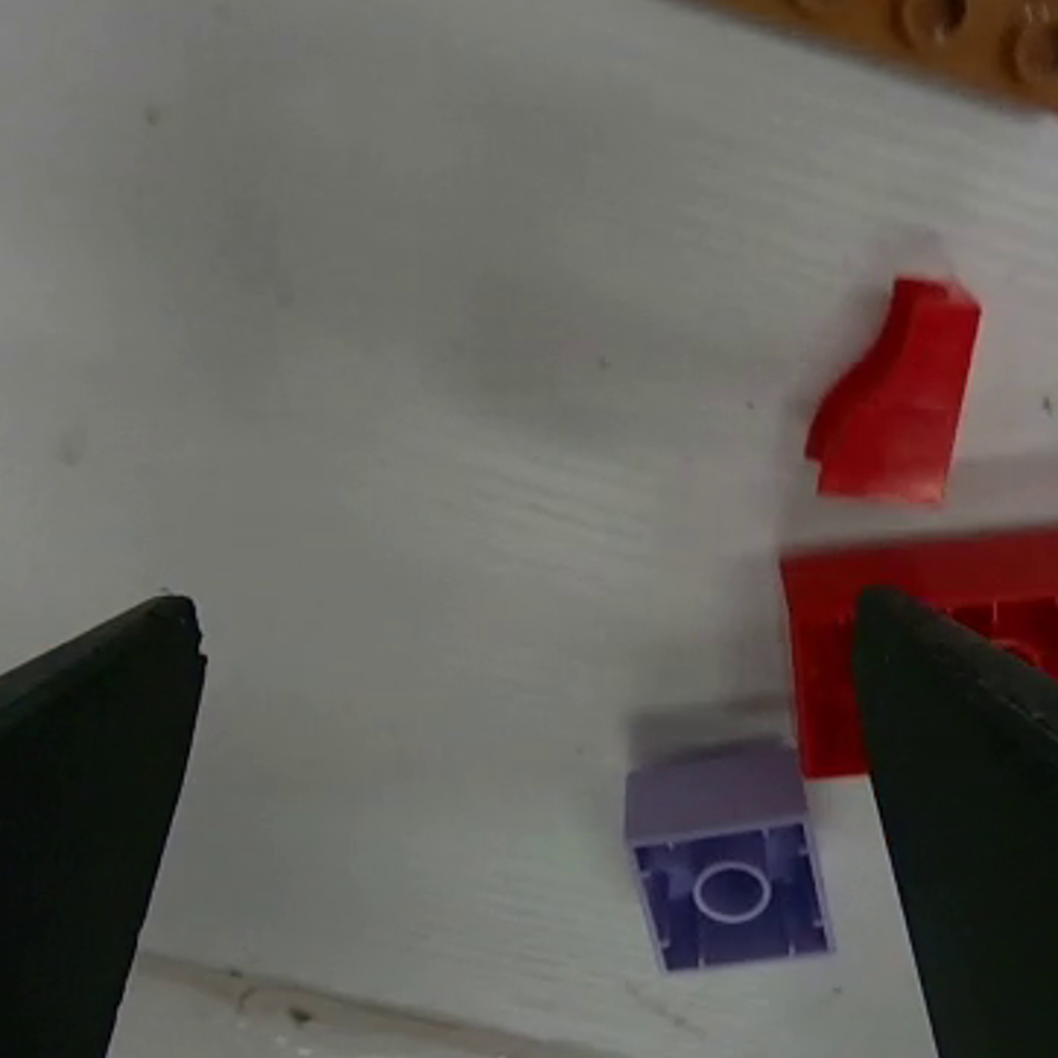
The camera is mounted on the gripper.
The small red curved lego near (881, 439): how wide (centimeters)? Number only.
1.9
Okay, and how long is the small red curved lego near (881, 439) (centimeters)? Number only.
3.3
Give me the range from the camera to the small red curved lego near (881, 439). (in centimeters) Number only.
17.3
